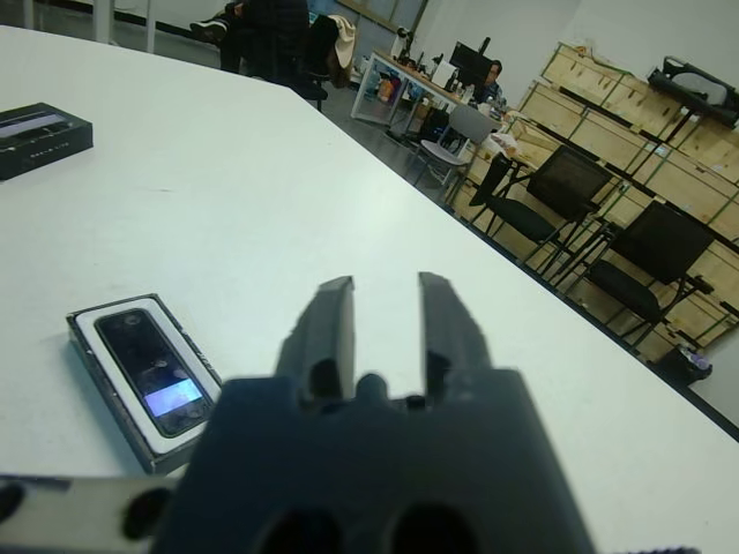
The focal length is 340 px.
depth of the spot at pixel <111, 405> 0.176 m
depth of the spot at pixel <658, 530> 0.276 m
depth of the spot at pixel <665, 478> 0.329 m
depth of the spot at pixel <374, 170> 0.659 m
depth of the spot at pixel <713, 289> 1.886 m
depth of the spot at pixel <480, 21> 3.589 m
